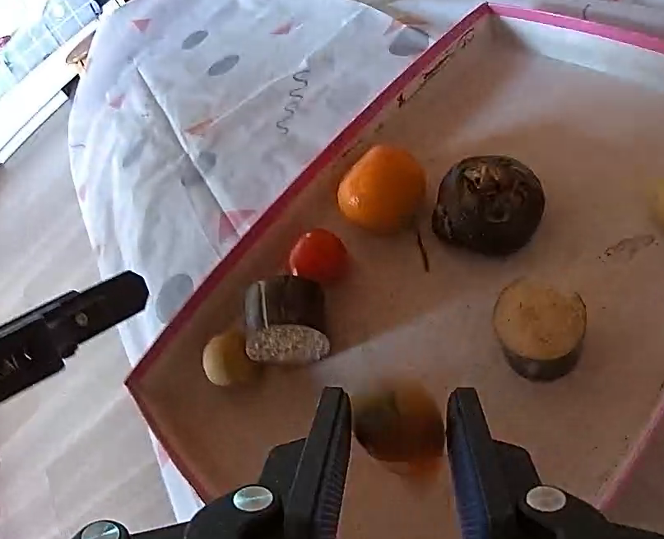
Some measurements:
Guess how far the dark round fruit seen at (x=489, y=204) is from the lens. [inches] Round it.
Answer: Approximately 8 inches.
Need to know the nearer one: the spot at (x=521, y=308) or the tomato seen at (x=318, y=255).
Answer: The spot at (x=521, y=308).
What's the depth to the spot at (x=460, y=46)? [inches] Round it.
Answer: Approximately 11 inches.
Checking: how far is the spot at (x=184, y=271) from my camera right now? [inches] Round it.
Answer: Approximately 11 inches.
Which is further into the scene, the spot at (x=128, y=230) or the spot at (x=455, y=173)?
Answer: The spot at (x=128, y=230).
For this image, determine the depth of the spot at (x=507, y=230). [inches] Round it.
Answer: Approximately 8 inches.
So how far is the spot at (x=128, y=230) from the spot at (x=460, y=46)? [inches] Round it.
Answer: Approximately 10 inches.
